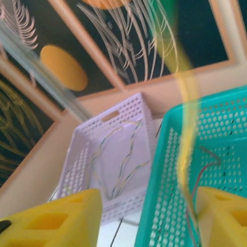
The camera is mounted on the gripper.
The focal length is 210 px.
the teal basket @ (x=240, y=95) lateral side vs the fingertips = right
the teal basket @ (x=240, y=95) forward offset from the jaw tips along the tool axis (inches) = 11.7
